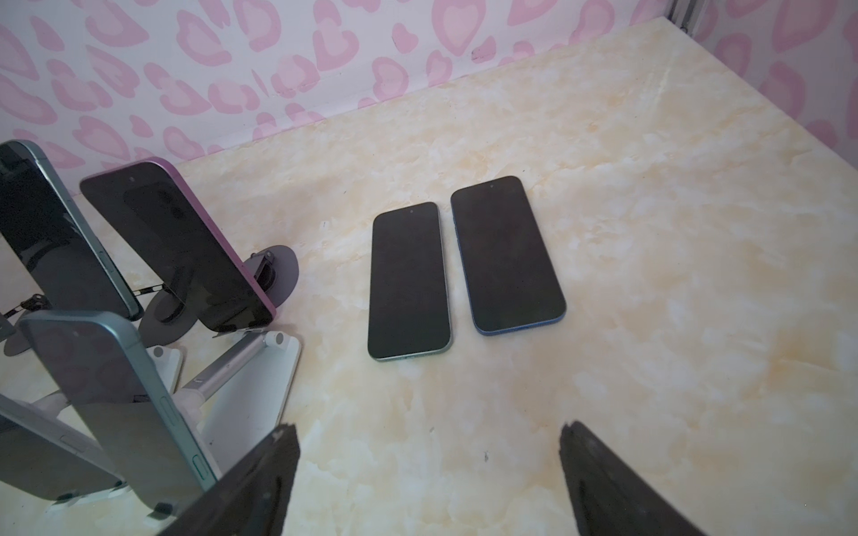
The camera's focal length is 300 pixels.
Which side of the photo, bottom or top, should a crop start from so that the blue-edged phone seen at x=87, y=345 disappears before the purple phone seen at x=141, y=196? Answer: bottom
In top-left-origin pixel coordinates, is the y of the blue-edged phone seen at x=87, y=345 minus the y of the purple phone seen at x=141, y=196 negative or positive? Answer: positive
